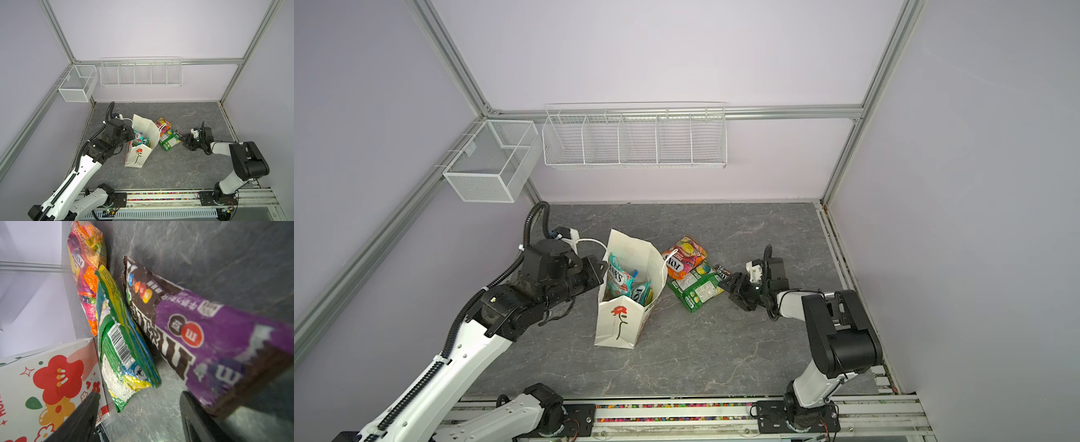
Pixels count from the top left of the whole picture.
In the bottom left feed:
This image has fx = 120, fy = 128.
Left/right offset of the green packets located at (122, 343) with respect to the end effector? (in cm)
left by 1.1 cm
Determine the axial distance between the fingertips and the green packets located at (122, 343).
a) 2.1 cm b) 0.5 cm c) 1.0 cm d) 4.1 cm
a
Compute the up-down displacement of the green packets located at (122, 343) from the gripper's pointing axis in the tool frame.
a) up by 3.3 cm b) down by 3.3 cm
a
